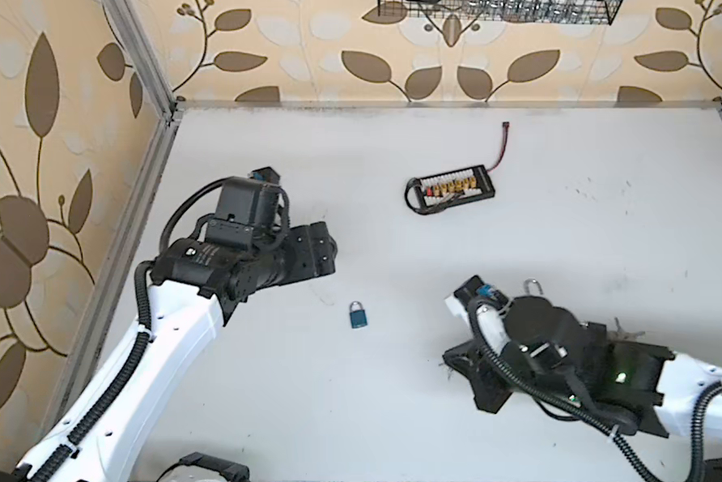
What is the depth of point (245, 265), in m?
0.58
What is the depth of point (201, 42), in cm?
116.0
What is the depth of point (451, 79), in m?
1.23
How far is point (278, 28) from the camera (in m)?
1.13
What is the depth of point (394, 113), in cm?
122.7
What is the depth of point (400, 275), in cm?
75.1
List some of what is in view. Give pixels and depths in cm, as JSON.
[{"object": "red black lead wire", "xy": [506, 125], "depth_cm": 119.0}, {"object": "black charging board yellow connectors", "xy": [431, 194], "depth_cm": 106.9}]
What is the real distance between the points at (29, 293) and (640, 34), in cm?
111.1
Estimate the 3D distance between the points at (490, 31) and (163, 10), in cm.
61.2
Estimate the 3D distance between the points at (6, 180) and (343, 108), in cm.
60.9
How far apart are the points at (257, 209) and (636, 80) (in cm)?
89.0
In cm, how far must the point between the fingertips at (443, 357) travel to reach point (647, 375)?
28.1
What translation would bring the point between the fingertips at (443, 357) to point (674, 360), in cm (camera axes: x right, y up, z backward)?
21.0, 6.5, 20.9
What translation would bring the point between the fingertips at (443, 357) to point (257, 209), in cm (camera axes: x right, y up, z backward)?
-20.5, 20.4, 14.5
